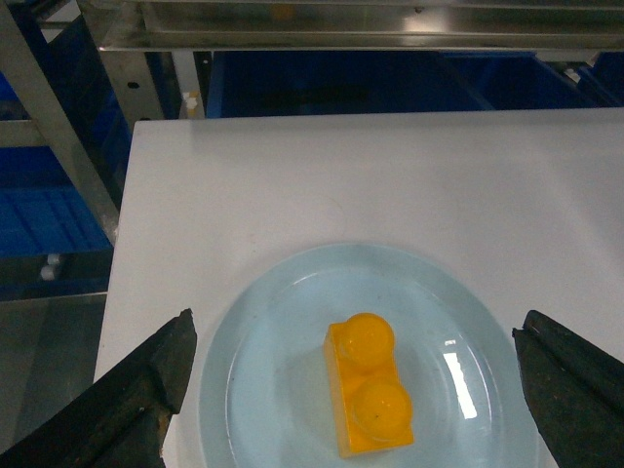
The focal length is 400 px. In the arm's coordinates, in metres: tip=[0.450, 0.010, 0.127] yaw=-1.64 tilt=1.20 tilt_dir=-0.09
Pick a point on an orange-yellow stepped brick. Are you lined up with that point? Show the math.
Orange-yellow stepped brick: pixel (371, 402)
Spot straight below the gripper: (325, 447)
Gap right in the picture ≈ 0.017 m
Gap up in the picture ≈ 0.008 m
Picture right, in the arm's axes = (cos(yaw), sin(yaw)) = (cos(-1.64), sin(-1.64)) = (-0.069, -0.998)
Picture up, in the arm's axes = (-sin(yaw), cos(yaw)) = (0.998, -0.069)
Move = gap right × picture right + gap up × picture up = 0.017 × (-0.069, -0.998) + 0.008 × (0.998, -0.069) = (0.007, -0.018) m
New position = tip + move = (0.450, 0.010) + (0.007, -0.018) = (0.457, -0.008) m
Distance to move = √(0.007² + (-0.018)²) = 0.019 m
Lined up (within 0.02 m)? 0.019 < 0.02, so yes
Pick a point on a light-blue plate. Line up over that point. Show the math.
Light-blue plate: pixel (265, 404)
Spot straight below the gripper: (325, 447)
Gap right in the picture ≈ -0.033 m
Gap up in the picture ≈ 0.022 m
Picture right, in the arm's axes = (cos(yaw), sin(yaw)) = (cos(-1.64), sin(-1.64)) = (-0.069, -0.998)
Picture up, in the arm's axes = (-sin(yaw), cos(yaw)) = (0.998, -0.069)
Move = gap right × picture right + gap up × picture up = -0.033 × (-0.069, -0.998) + 0.022 × (0.998, -0.069) = (0.024, 0.031) m
New position = tip + move = (0.450, 0.010) + (0.024, 0.031) = (0.474, 0.041) m
Distance to move = √(0.024² + 0.031²) = 0.039 m
Lined up before moving (within 0.02 m)? 0.039 ≥ 0.02, so no
